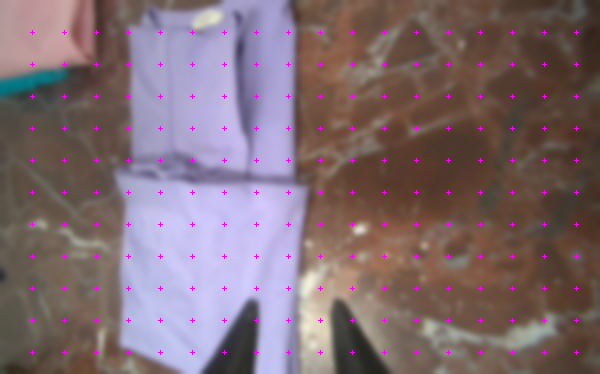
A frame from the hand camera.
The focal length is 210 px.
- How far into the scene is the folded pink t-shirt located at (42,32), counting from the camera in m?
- ~0.284 metres
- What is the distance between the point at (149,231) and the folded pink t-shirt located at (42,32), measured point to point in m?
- ~0.301 metres
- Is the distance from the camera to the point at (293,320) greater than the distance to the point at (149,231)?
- no
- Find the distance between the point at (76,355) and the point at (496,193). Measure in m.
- ~0.529 metres
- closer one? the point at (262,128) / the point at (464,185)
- the point at (464,185)
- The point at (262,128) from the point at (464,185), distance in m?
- ~0.184 metres
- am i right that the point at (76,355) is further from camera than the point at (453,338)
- yes
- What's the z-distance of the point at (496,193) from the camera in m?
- ~0.162 metres
